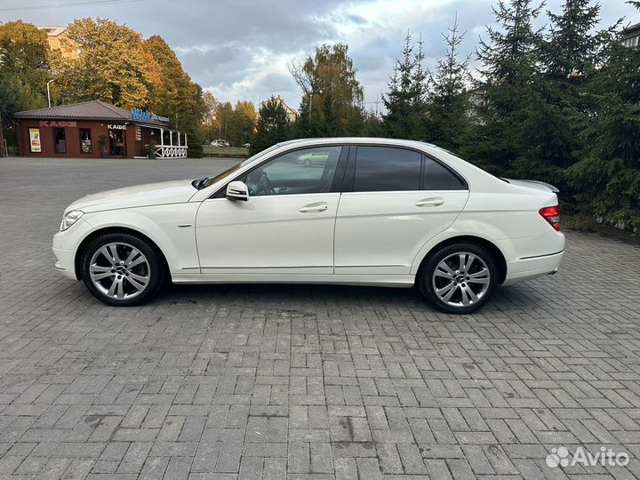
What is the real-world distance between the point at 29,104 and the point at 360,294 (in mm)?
49059

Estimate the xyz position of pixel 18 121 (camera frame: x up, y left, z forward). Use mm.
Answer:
(9445, 24020, 38219)

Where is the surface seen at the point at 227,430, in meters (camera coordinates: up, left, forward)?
(-1.13, 0.55, 2.85)

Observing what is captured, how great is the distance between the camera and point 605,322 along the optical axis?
475cm

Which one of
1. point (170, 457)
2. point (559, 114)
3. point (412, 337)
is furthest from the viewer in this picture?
point (559, 114)

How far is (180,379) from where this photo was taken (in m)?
3.44

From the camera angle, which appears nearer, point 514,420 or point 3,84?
point 514,420

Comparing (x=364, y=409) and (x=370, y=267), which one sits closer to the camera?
(x=364, y=409)

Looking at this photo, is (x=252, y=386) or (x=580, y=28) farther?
(x=580, y=28)

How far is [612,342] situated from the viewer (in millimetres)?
4254

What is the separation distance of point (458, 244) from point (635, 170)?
5957 millimetres

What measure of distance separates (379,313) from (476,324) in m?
0.94

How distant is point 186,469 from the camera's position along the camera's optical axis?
2512 millimetres

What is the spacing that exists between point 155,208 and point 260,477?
3.01m

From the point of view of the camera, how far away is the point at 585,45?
11.6 m

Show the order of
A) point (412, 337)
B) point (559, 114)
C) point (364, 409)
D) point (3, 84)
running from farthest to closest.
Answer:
point (3, 84), point (559, 114), point (412, 337), point (364, 409)

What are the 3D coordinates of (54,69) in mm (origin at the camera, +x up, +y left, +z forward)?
(17659, 27526, 49812)

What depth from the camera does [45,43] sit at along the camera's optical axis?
56688 millimetres

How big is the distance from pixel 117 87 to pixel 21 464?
1986 inches

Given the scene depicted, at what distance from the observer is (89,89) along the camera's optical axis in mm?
46969

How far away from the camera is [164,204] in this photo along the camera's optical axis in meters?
4.71

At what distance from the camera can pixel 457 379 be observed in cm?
352

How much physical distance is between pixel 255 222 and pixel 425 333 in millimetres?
1901
